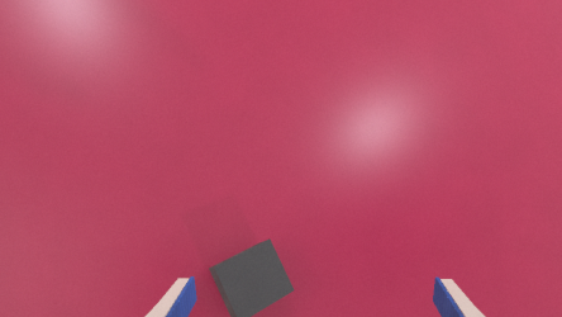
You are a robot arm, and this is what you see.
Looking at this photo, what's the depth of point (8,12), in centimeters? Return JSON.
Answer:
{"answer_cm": 22.0}
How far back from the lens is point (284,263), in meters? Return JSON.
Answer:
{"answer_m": 0.218}
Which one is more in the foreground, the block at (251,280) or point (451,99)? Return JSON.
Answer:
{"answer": "block at (251,280)"}
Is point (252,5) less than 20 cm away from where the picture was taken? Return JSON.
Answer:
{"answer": false}
